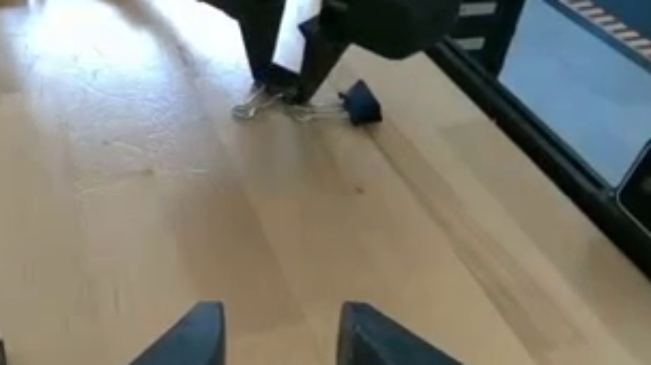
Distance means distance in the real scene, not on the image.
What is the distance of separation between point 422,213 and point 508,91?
0.510 feet

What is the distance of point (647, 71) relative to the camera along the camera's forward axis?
2.449 m

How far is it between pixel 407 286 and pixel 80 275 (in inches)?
6.33

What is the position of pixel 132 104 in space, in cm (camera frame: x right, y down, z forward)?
(-12.8, -5.2, 44.6)

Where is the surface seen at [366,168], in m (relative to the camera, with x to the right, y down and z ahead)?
(0.022, -0.008, 0.426)

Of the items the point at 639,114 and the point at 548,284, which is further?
the point at 639,114

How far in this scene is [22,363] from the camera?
11.01 inches

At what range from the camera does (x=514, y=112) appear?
19.38 inches

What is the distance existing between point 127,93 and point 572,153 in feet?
0.938

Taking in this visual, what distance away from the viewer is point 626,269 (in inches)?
15.36

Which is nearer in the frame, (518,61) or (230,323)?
(230,323)

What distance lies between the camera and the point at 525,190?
433 mm

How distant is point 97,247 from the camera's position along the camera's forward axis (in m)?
0.339

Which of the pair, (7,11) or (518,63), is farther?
(518,63)

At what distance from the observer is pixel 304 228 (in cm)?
37.5

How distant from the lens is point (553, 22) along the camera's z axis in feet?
8.773

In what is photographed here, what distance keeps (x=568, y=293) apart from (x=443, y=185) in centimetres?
9.3

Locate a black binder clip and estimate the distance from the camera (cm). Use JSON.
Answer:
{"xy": [359, 101], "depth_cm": 46.4}
